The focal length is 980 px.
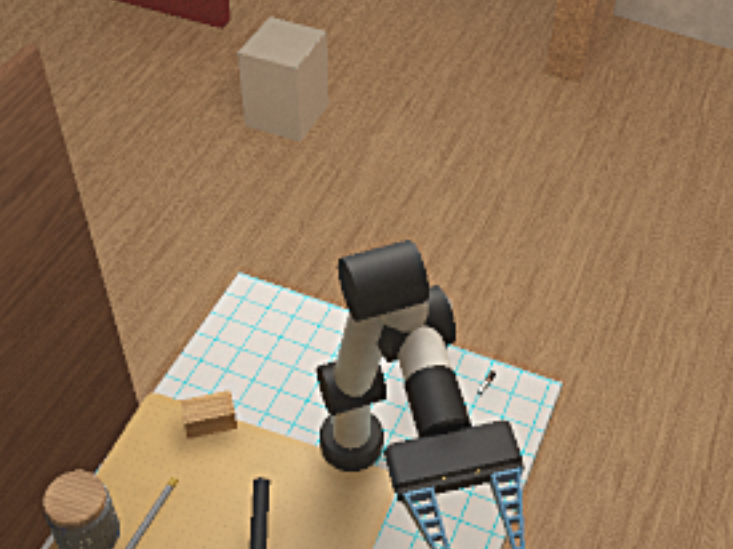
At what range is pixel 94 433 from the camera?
2.006m

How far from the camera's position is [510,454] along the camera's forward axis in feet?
3.209

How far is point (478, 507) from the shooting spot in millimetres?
1345

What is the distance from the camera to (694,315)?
2.697 metres

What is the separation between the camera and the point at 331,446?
1367 mm

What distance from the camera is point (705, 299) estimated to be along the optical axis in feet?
8.976

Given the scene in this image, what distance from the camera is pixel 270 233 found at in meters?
2.898
